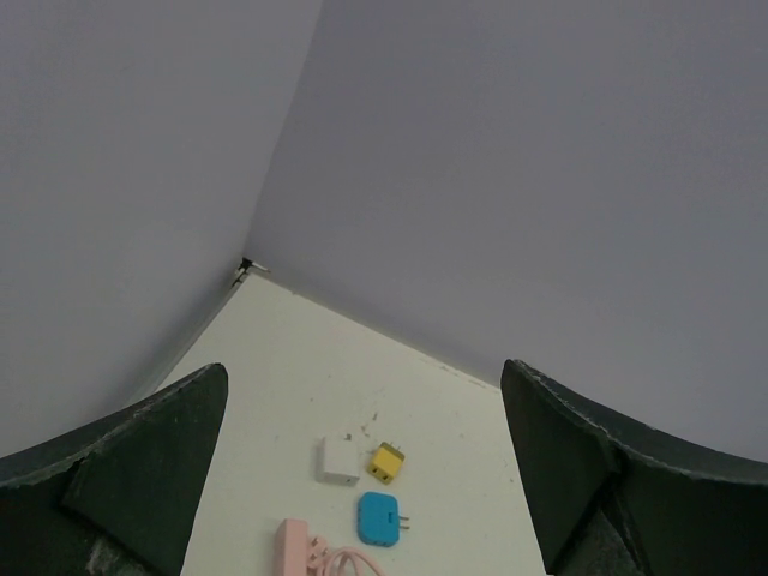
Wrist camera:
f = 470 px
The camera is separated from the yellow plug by 0.674 metres.
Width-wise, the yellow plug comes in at 0.043 metres.
